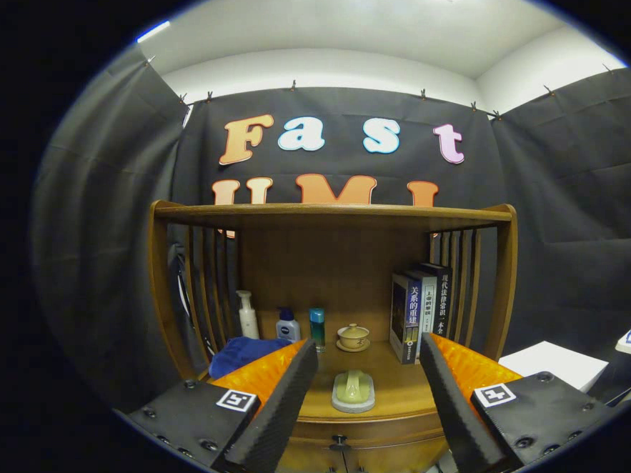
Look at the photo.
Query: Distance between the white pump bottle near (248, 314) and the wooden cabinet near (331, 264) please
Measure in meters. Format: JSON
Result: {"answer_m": 0.284}
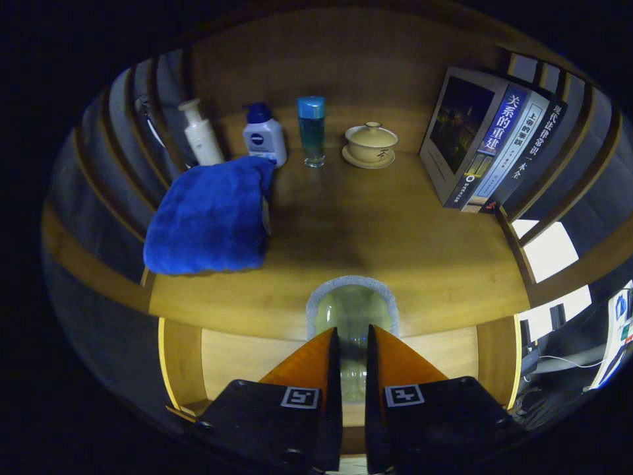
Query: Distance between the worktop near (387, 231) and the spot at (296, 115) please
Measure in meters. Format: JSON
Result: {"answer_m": 0.281}
